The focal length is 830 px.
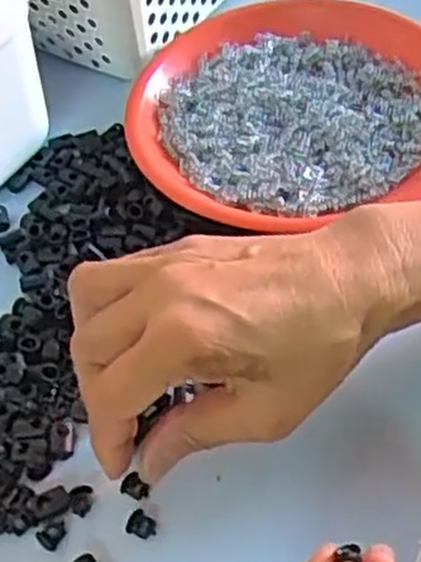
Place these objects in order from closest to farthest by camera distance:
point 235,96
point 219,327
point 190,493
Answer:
1. point 219,327
2. point 190,493
3. point 235,96

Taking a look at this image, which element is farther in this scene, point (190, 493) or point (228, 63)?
point (228, 63)

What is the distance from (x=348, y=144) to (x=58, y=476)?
0.23 metres

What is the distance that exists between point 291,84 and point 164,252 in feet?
0.64

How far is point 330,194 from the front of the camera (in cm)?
43.7

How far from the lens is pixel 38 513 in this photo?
353mm

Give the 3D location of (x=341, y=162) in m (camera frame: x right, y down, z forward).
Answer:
(0.073, -0.065, 0.448)

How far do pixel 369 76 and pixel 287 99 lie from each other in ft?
0.17

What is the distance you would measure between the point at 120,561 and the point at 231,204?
18.4 cm

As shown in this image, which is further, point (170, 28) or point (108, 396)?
point (170, 28)

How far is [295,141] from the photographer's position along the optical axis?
463 mm

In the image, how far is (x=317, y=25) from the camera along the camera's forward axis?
1.713ft

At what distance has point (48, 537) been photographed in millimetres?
348

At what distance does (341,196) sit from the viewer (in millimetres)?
436

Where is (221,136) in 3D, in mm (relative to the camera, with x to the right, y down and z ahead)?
(7, -83, 466)

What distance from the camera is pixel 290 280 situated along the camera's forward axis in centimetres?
31.8

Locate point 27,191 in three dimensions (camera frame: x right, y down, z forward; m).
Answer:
(-0.104, -0.051, 0.474)

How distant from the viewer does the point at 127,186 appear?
455mm

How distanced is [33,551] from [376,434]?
0.488ft

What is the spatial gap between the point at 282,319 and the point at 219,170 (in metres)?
0.16

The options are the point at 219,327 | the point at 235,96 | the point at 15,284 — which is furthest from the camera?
the point at 235,96

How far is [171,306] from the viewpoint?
0.30 meters

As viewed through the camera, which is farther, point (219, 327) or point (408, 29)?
point (408, 29)
